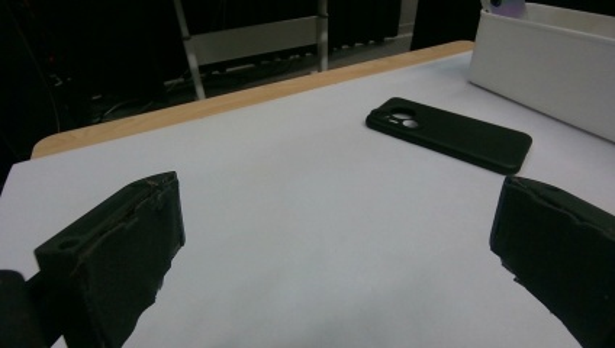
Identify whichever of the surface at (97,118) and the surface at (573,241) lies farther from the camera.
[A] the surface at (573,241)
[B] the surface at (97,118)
B
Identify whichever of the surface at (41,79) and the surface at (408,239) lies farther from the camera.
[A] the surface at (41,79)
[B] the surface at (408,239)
A
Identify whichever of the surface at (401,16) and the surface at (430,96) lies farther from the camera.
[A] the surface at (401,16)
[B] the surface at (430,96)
A
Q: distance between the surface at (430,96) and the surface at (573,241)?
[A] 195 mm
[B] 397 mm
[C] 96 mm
B
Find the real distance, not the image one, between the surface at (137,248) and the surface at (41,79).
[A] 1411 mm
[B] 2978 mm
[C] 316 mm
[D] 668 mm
A
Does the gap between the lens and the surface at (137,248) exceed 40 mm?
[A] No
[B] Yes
B
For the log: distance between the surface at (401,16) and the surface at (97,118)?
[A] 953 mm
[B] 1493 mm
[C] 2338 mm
C
